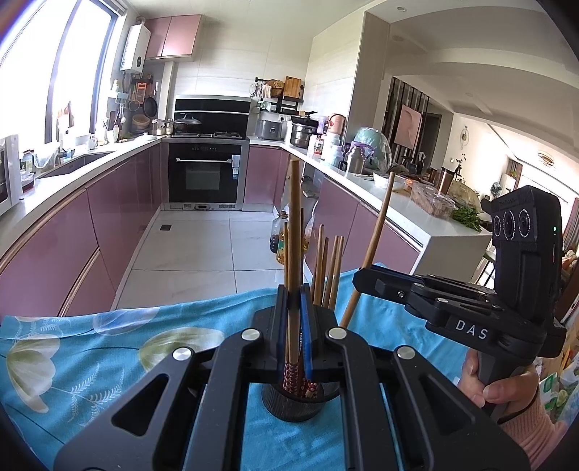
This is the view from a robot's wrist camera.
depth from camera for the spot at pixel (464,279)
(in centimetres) around 83.3cm
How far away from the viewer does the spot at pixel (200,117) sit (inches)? around 83.8in
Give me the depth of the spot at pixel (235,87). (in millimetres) around 2207mm
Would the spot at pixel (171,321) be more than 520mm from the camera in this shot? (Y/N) N
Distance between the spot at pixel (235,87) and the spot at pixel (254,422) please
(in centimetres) around 290.5cm
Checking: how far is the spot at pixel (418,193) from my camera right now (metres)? around 0.878m
